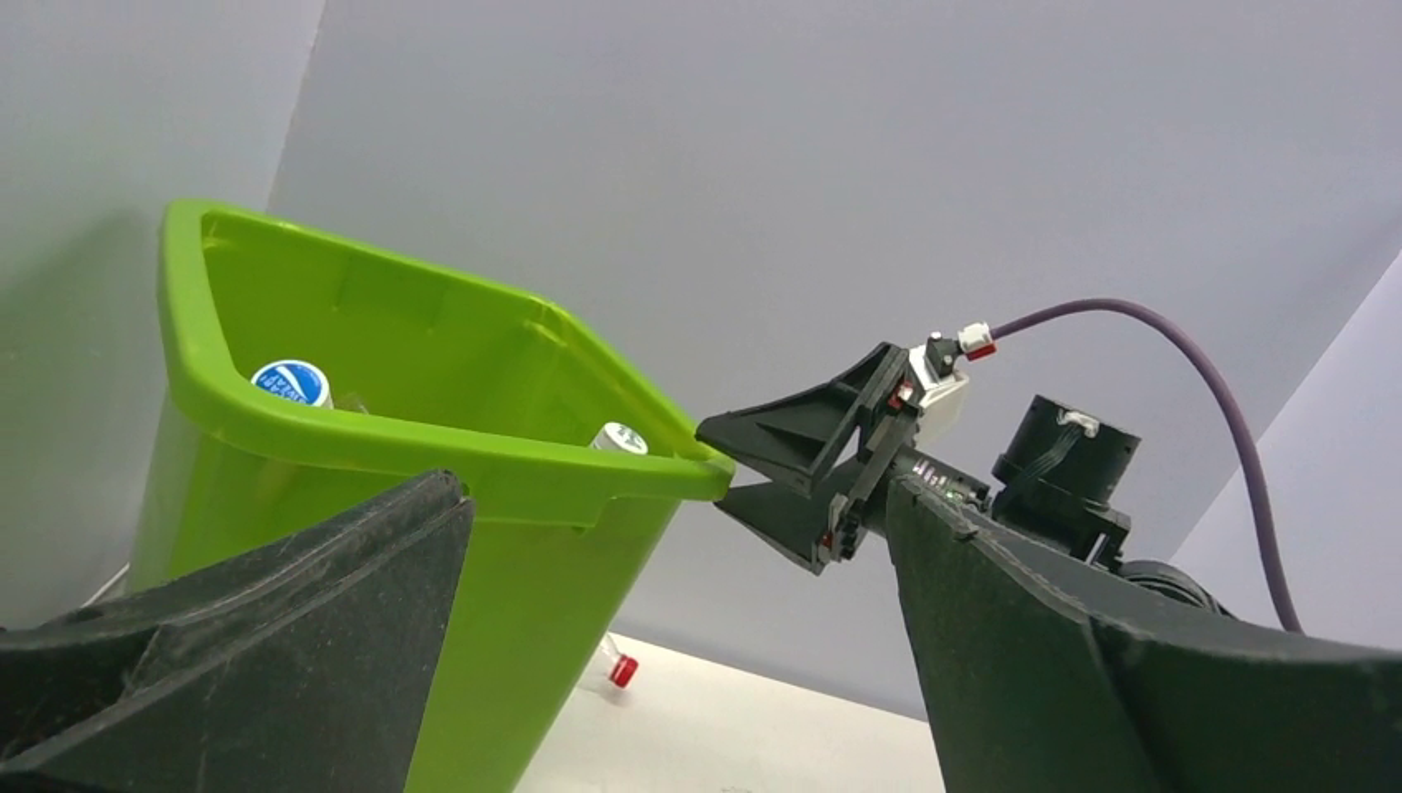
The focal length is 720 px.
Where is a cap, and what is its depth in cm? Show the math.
Location: (290, 379)
Endpoints: (259, 371), (329, 389)
Apparent size = sqrt((329 - 259)**2 + (389 - 371)**2) = 72 px
True size ~ 2.8 cm
Depth = focal length * true size / apparent size = 720 * 2.8 / 72 = 28.0 cm
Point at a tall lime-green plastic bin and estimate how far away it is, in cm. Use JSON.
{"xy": [488, 384], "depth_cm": 62.3}
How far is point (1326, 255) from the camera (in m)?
0.859
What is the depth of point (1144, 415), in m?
0.910
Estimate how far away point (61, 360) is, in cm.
44.3
